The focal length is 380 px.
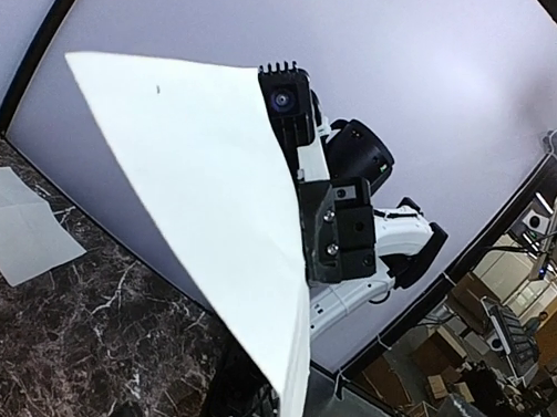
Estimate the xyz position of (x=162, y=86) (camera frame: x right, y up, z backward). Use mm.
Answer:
(-33, 35, -102)

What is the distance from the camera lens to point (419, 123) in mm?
669

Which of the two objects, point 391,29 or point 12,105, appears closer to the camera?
point 391,29

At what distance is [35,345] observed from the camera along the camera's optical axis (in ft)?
1.337

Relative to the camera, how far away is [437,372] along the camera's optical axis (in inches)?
124.20

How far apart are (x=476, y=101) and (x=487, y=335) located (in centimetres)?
52.0

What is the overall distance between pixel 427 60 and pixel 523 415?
3.439 m

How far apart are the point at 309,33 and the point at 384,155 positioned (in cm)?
43.0

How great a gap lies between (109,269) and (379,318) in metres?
0.559

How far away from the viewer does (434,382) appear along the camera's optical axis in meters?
3.002

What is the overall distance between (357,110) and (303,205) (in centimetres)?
51.0

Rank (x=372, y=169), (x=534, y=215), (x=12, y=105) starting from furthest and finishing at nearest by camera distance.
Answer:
(x=12, y=105)
(x=534, y=215)
(x=372, y=169)

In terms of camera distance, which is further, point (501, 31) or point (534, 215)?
point (534, 215)

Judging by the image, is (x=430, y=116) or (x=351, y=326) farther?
(x=351, y=326)

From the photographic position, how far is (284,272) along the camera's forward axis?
12.3cm

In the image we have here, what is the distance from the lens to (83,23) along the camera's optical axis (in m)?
0.683

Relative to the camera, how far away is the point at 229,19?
65.7cm

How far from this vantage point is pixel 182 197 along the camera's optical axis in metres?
0.091

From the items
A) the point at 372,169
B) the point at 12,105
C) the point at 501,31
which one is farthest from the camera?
the point at 12,105

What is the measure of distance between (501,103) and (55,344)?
2.815 feet

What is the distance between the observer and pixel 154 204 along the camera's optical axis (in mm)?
80

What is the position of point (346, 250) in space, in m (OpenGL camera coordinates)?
(0.045, -0.028, -0.250)

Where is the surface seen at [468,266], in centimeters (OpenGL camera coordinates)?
(39.4, -11.7, -71.3)
